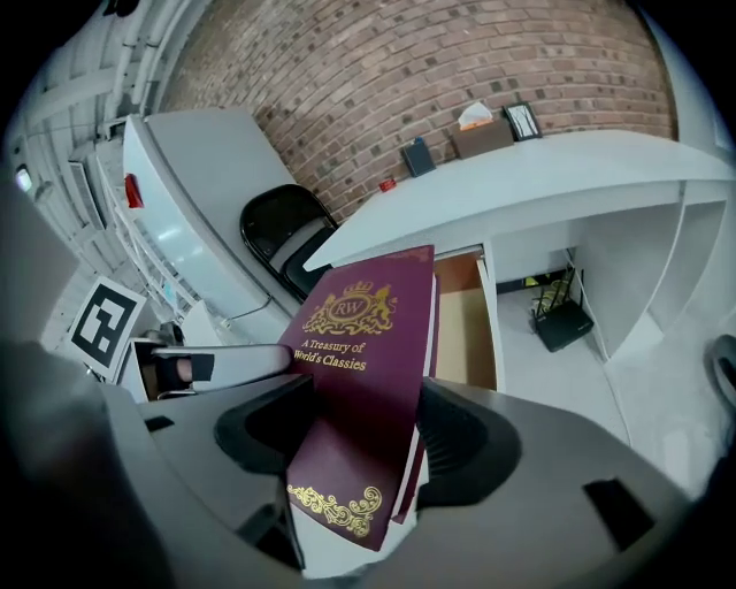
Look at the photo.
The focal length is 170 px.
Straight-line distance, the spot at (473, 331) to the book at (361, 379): 0.333 metres.
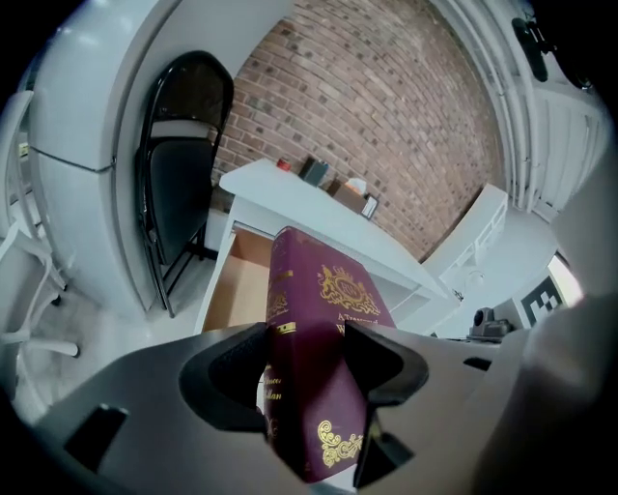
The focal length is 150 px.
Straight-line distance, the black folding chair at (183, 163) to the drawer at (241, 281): 0.404 metres.
